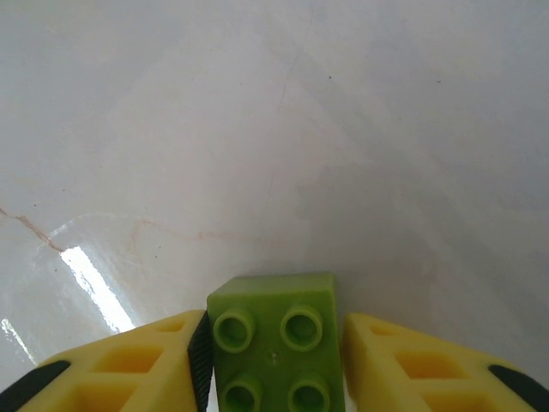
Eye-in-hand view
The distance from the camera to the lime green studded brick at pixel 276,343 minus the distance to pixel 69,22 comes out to -1 in.
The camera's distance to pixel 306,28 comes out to 4 in.
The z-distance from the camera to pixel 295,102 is 4 in.
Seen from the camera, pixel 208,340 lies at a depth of 3 in.
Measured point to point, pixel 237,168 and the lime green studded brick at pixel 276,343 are 2 in apart.
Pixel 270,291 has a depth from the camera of 3 in.
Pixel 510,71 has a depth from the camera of 3 in.
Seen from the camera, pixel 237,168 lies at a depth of 4 in.
